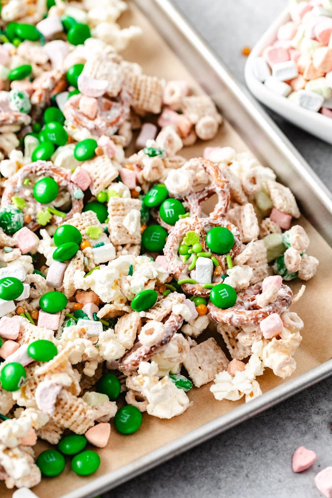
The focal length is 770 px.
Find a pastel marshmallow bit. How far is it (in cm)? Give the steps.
Pixel: (309, 100)
Edge pixels: (295, 95), (322, 104)
Apparent size = sqrt((322 - 295)^2 + (104 - 95)^2) = 28 px
Actual size: about 1.4 cm
Distance = focal length * actual size / apparent size = 770 * 1.4 / 28 = 38.5 cm
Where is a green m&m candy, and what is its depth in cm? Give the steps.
Pixel: (42, 350)
Edge pixels: (28, 350), (57, 351)
Apparent size = sqrt((57 - 28)^2 + (351 - 350)^2) = 29 px
Actual size: about 1.3 cm
Distance = focal length * actual size / apparent size = 770 * 1.3 / 29 = 34.5 cm
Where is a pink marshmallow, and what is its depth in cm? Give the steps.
Pixel: (91, 86)
Edge pixels: (77, 82), (106, 89)
Apparent size = sqrt((106 - 77)^2 + (89 - 82)^2) = 30 px
Actual size: about 1.5 cm
Distance = focal length * actual size / apparent size = 770 * 1.5 / 30 = 38.5 cm
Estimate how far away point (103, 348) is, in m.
0.34
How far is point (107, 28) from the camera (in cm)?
43.3
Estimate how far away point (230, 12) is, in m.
0.47
